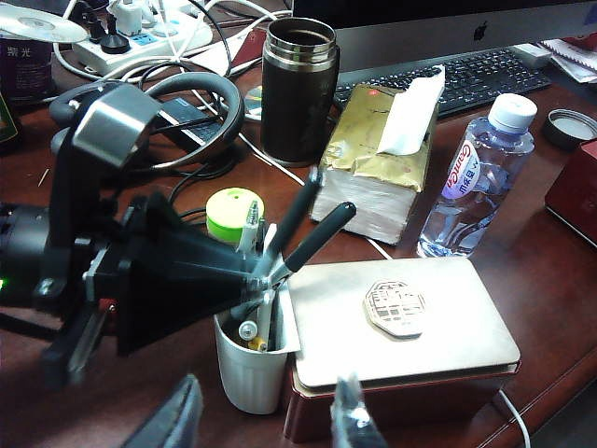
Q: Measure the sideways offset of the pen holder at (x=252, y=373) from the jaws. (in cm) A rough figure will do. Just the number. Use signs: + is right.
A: -3
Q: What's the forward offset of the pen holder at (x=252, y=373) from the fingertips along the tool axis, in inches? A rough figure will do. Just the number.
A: 5
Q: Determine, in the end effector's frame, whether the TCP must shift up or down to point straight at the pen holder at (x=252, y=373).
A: down
